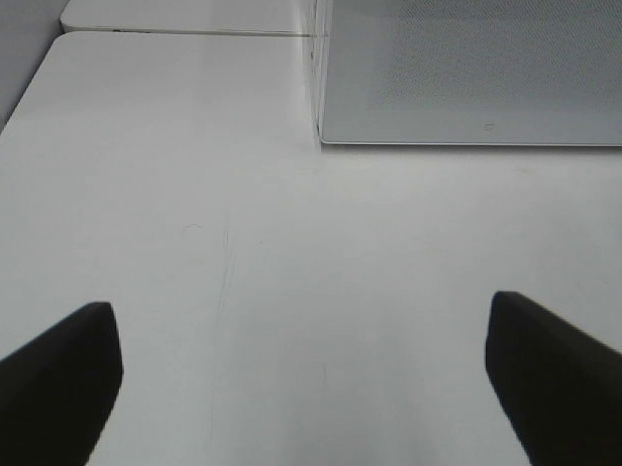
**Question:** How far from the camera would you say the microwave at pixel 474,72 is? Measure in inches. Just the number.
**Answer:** 17.7

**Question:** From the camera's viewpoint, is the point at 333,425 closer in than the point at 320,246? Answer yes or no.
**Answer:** Yes.

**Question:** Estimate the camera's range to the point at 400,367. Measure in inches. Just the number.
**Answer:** 15.0

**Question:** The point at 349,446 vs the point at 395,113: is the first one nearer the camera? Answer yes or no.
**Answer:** Yes.

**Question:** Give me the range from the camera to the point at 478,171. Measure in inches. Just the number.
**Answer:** 20.4

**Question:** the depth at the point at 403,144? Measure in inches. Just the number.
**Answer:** 21.1

